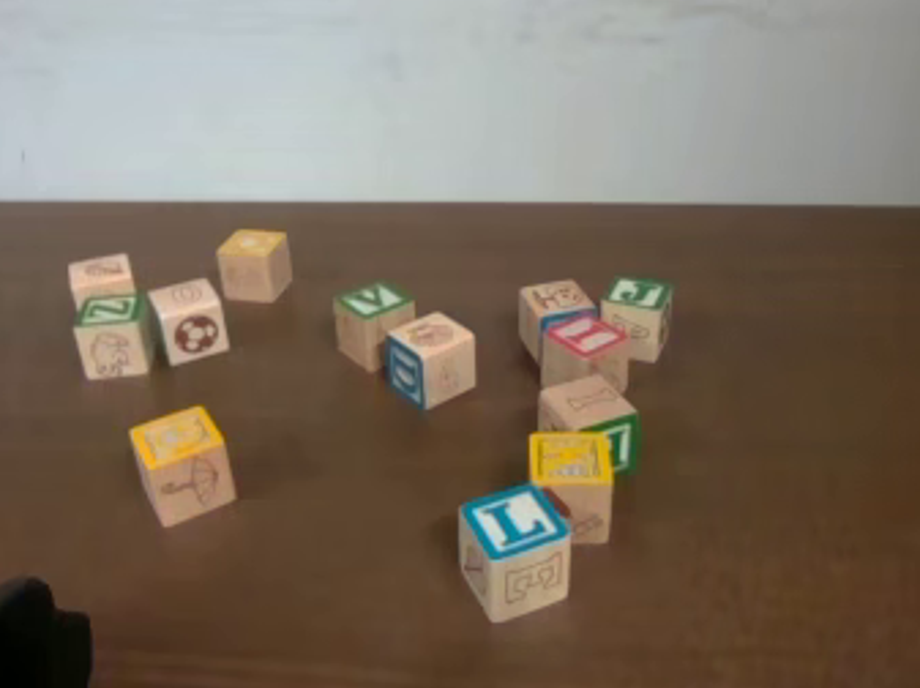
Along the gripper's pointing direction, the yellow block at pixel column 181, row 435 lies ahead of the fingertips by 22.3 centimetres.
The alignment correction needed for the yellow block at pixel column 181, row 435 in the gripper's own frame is 12.6 centimetres left and 11.8 centimetres down.
